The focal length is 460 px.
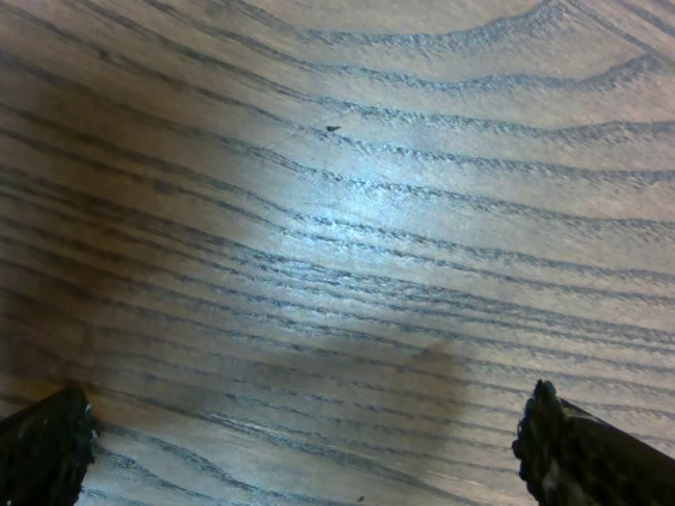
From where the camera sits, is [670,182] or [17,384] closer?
[17,384]

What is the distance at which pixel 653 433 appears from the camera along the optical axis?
136 millimetres

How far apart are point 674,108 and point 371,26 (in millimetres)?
85

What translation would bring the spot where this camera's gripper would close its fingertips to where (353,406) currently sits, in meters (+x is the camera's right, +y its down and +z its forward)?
(0.010, 0.003, 0.016)

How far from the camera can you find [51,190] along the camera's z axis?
89 millimetres

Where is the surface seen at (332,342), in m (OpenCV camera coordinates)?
(-0.001, 0.021, 0.108)

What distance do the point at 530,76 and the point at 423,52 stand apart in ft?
0.09

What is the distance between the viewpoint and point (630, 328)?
5.10 inches

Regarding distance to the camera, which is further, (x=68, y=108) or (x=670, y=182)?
(x=670, y=182)

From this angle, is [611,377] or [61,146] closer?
[61,146]

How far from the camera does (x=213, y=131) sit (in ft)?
0.31

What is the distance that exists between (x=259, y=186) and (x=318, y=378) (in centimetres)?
4.7

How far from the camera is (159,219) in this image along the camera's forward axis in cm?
9.5

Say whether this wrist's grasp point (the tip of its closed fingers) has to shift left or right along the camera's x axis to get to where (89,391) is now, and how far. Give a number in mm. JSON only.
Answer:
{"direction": "left", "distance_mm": 47}

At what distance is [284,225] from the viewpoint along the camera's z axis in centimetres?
10.2

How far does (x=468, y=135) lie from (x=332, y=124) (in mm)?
34

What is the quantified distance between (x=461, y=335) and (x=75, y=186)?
3.74 inches

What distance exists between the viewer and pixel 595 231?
0.404 feet

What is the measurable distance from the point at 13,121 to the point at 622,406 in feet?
0.55

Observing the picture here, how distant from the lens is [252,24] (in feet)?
0.31

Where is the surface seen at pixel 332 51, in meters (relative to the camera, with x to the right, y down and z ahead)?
(-0.001, -0.044, 0.100)

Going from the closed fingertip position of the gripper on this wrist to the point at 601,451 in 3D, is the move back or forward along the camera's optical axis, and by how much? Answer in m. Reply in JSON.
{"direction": "back", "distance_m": 0.019}

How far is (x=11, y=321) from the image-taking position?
0.09 m

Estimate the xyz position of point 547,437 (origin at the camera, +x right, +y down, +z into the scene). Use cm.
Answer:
(4.2, 3.7, 9.3)

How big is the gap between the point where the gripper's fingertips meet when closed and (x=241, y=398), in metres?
0.02
